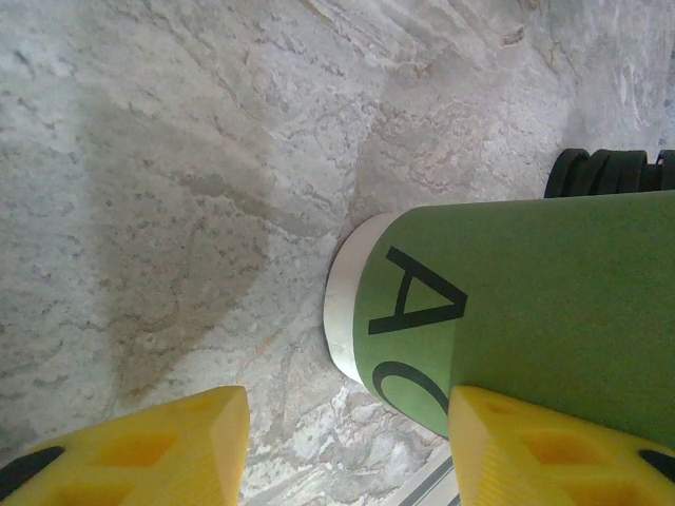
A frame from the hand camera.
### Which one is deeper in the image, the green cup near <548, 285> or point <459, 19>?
Point <459, 19>

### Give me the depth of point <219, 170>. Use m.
Approximately 0.098 meters

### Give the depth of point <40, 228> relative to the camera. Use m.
Approximately 0.074 meters

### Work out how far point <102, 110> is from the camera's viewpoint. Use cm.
Approximately 7.8 centimeters

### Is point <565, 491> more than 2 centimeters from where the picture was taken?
Yes

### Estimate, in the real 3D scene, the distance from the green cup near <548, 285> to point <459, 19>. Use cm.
Approximately 13.0 centimeters

